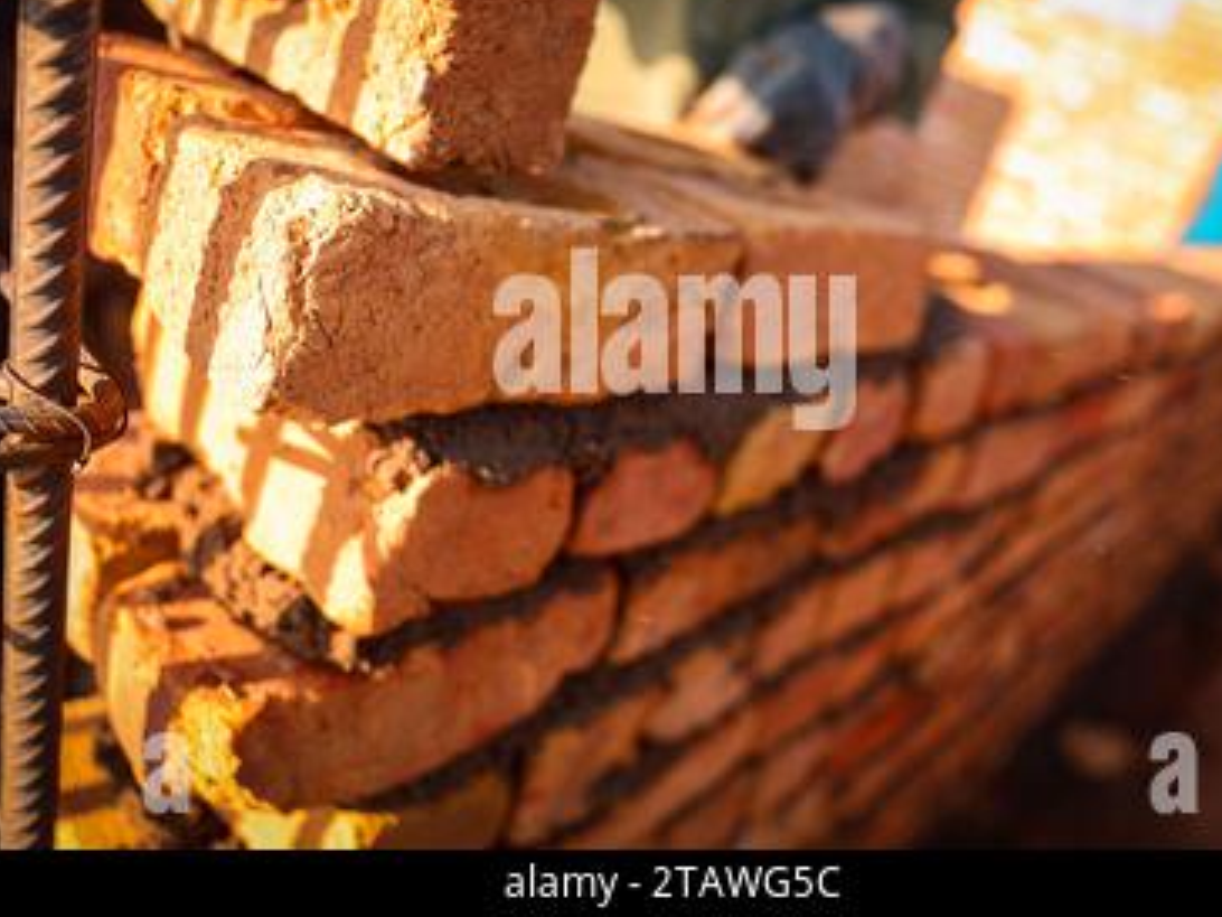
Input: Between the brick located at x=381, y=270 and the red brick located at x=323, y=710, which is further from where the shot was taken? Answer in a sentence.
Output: Seen from the camera, of the red brick located at x=323, y=710 and the brick located at x=381, y=270 the further one is the red brick.
